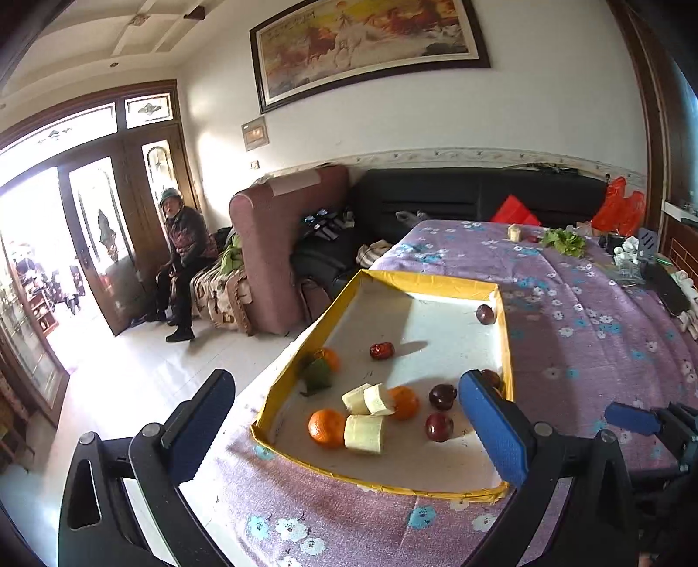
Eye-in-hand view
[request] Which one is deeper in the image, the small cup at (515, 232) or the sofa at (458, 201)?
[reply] sofa
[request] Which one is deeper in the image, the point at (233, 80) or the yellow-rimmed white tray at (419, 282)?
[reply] point at (233, 80)
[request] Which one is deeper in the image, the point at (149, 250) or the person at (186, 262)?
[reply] point at (149, 250)
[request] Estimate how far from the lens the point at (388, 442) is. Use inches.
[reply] 8.8
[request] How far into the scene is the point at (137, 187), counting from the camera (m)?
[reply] 2.046
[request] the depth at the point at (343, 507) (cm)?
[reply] 17.1
